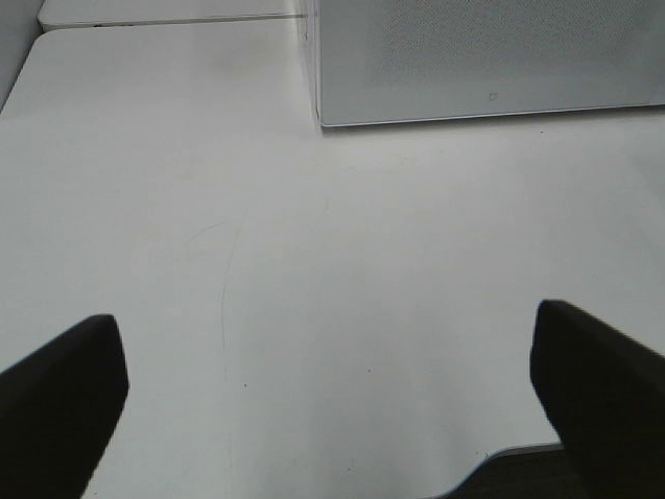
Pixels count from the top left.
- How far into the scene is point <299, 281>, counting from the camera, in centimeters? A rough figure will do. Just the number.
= 43
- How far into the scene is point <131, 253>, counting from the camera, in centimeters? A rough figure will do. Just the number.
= 45
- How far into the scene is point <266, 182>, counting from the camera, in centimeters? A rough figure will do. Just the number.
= 51
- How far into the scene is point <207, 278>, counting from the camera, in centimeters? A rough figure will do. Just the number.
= 44
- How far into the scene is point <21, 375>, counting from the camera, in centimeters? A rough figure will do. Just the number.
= 9
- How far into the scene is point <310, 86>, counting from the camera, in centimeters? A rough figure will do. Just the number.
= 57
